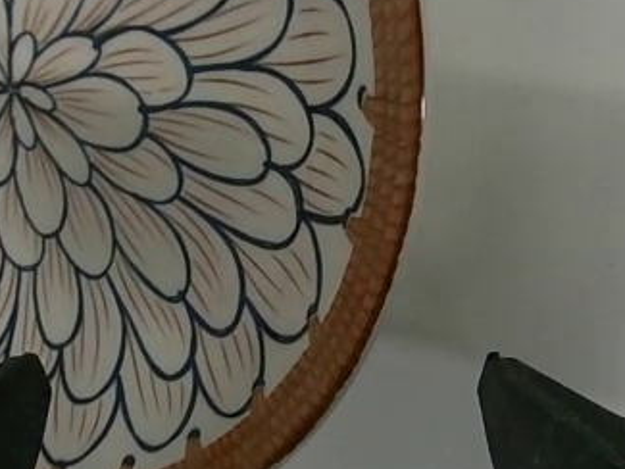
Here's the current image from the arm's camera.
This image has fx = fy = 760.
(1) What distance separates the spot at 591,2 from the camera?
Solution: That's 13.9 cm.
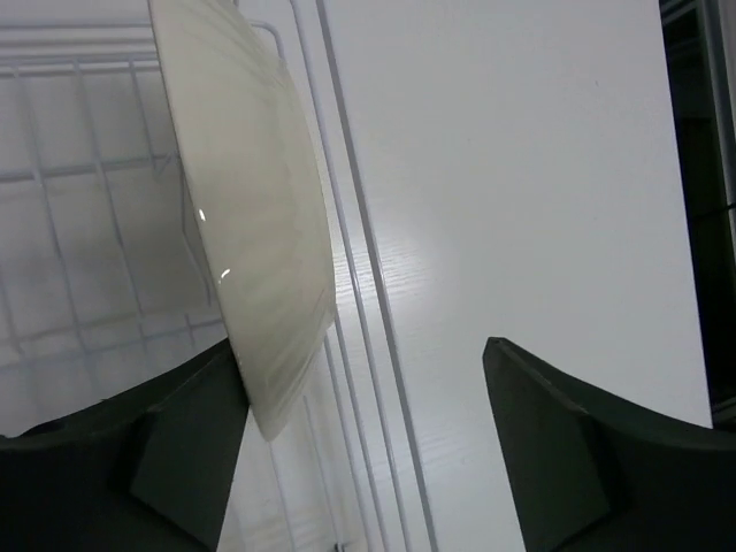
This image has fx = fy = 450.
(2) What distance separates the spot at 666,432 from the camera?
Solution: That's 7.1 cm.
